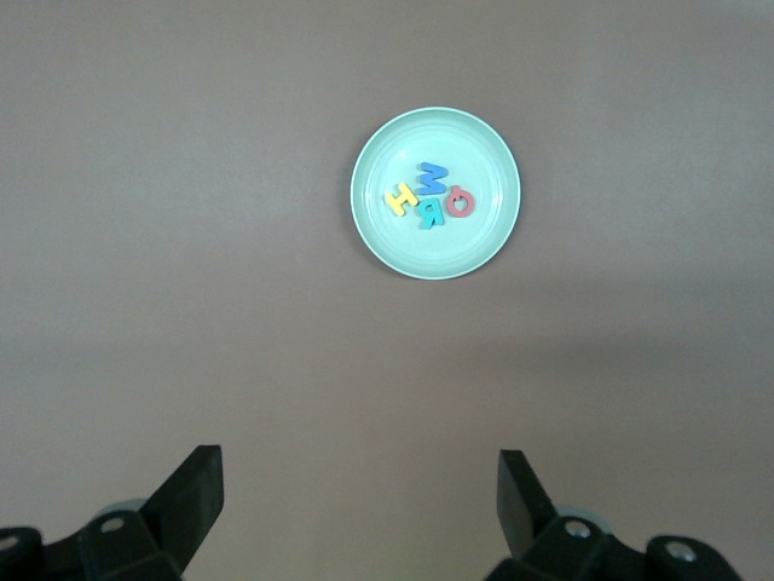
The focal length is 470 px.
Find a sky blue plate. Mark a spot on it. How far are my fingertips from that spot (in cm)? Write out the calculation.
Where the fingertips would meet: at (361, 473), depth: about 16.4 cm
Sky blue plate: at (452, 139), depth: about 56.0 cm
Forward = object depth - fingertip depth = 56.0 - 16.4 = 39.6 cm
Right of the fingertips: about 8.5 cm
Down from the fingertips: about -24.8 cm
Distance = sqrt(forward^2 + right^2 + down^2) = sqrt(39.6^2 + 8.5^2 + (-24.8)^2) = 47.5 cm
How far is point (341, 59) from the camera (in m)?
0.558
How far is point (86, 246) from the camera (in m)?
0.595
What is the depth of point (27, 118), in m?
0.574
